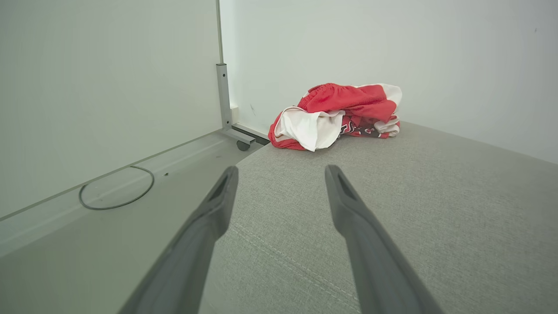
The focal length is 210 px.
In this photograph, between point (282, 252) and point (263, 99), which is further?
point (263, 99)

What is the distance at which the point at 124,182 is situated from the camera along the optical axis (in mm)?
801

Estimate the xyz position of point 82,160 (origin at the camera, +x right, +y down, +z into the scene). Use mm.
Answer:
(-620, -18, 635)

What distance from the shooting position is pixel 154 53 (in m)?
0.69

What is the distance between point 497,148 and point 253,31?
88.9 centimetres

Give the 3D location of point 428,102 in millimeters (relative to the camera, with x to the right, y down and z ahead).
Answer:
(459, -197, 629)

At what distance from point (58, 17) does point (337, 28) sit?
0.78m

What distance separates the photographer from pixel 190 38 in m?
0.77

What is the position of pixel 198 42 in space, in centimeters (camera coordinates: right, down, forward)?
(-31.2, -48.0, 79.4)

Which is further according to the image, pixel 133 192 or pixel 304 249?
pixel 133 192

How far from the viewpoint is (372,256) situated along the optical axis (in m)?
0.06

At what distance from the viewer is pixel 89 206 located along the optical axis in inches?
27.01

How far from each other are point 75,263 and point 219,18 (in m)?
0.97

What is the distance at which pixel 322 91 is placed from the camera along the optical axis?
0.40 m

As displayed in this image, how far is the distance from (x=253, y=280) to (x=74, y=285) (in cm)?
55.1

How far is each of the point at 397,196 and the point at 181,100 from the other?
833 millimetres

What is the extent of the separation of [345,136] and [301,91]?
1.644ft

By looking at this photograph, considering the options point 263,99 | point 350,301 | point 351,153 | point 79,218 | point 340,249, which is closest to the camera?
point 350,301

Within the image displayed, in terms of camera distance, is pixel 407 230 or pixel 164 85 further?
pixel 164 85

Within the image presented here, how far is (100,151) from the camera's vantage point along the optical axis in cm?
66.5

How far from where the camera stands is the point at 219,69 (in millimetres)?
901

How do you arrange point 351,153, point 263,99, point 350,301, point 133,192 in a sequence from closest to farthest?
point 350,301, point 351,153, point 133,192, point 263,99

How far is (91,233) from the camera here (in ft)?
1.97
